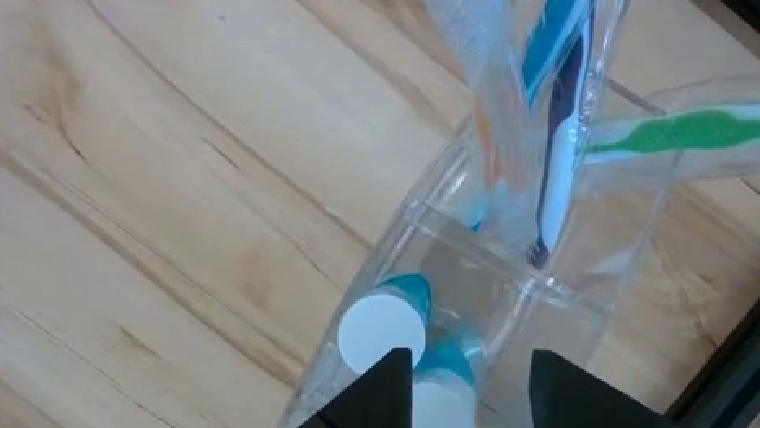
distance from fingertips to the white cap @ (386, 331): 3 cm
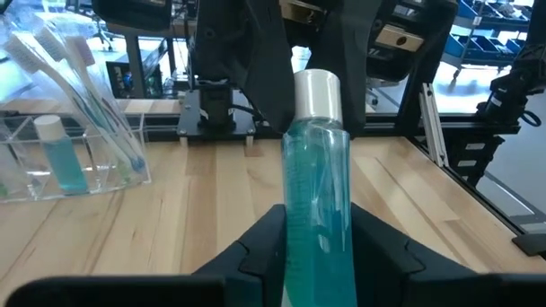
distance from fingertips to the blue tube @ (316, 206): 2 cm
